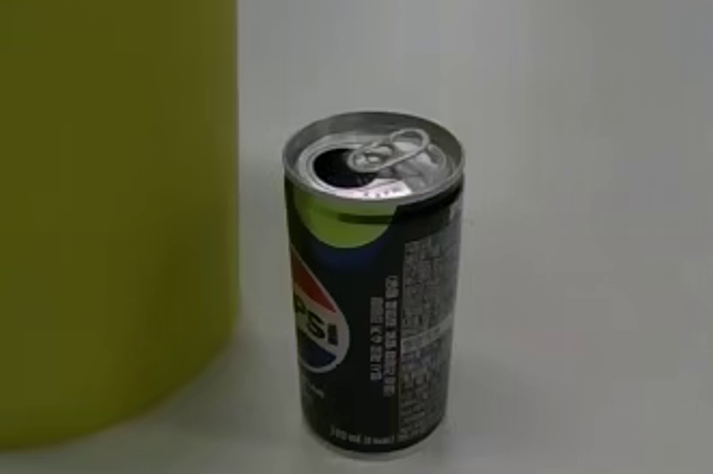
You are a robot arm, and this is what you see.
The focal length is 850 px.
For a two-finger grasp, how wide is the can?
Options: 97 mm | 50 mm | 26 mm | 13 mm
50 mm
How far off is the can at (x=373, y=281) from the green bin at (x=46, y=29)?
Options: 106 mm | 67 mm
106 mm
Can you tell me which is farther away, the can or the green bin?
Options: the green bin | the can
the can
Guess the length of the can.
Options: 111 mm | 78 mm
111 mm
